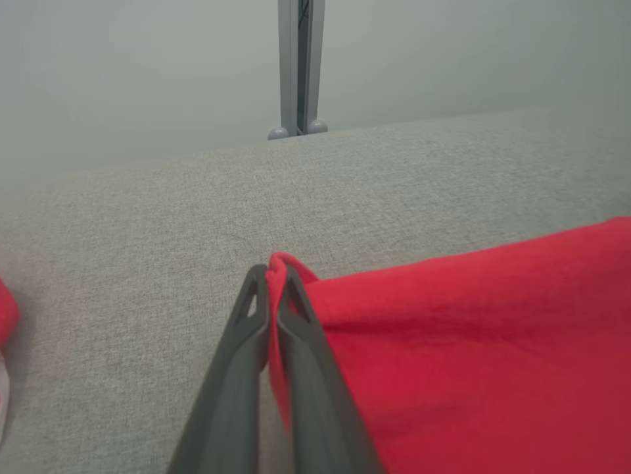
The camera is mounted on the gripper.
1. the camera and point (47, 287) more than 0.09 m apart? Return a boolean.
True
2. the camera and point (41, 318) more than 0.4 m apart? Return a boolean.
False
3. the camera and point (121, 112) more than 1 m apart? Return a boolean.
False
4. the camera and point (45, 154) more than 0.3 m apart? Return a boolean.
True
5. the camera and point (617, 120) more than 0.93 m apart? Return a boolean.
False
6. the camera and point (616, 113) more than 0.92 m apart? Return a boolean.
False
